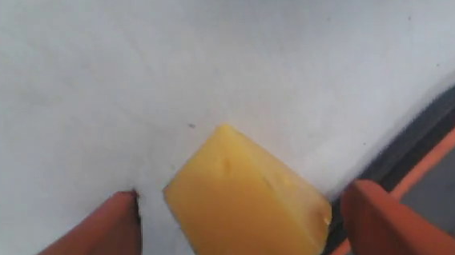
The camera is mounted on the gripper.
Q: What's the depth to the cheese at column 253, row 219 in centimeters? Answer in a sentence.
A: The camera sees the cheese at column 253, row 219 at a depth of 10.8 centimetres.
Q: In the wrist cam view, is the cheese at column 253, row 219 up or down from where the gripper points, and by how much in centimeters? Answer in a sentence.
A: The up/down offset of the cheese at column 253, row 219 from the tool axis, in the tool frame, is 0.8 centimetres up.
